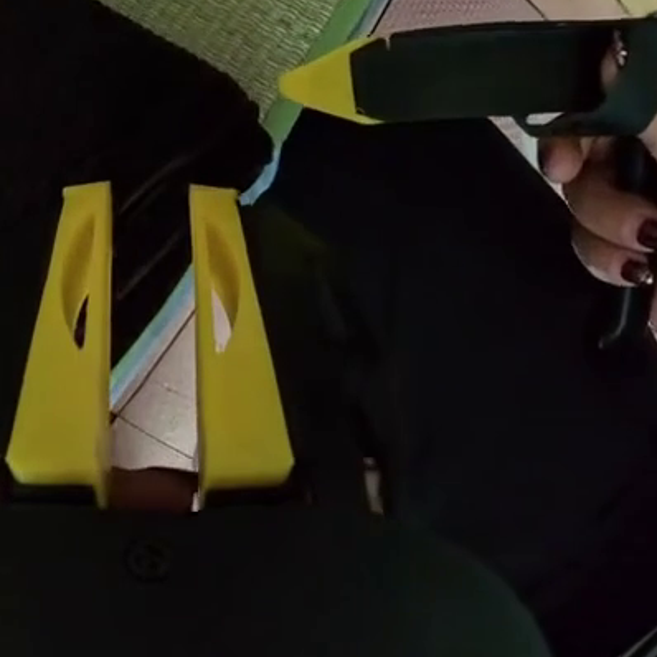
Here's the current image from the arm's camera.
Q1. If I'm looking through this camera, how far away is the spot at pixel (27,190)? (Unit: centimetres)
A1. 16.0 cm

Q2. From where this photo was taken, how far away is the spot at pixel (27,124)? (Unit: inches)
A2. 5.9 in

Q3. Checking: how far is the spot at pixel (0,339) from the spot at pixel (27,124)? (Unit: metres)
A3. 0.138 m

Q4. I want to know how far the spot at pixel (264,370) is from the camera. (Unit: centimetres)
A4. 8.2 cm

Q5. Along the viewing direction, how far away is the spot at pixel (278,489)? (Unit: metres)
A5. 0.072 m

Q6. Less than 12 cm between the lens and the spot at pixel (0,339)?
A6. Yes

